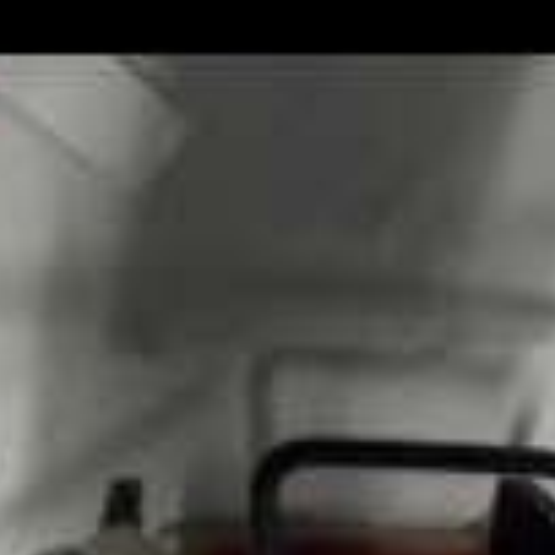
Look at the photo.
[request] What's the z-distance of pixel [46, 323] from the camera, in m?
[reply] 0.208m
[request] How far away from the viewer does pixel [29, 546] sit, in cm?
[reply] 22.1cm
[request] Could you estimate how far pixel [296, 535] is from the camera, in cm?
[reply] 23.5cm
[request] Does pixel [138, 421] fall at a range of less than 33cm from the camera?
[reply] Yes
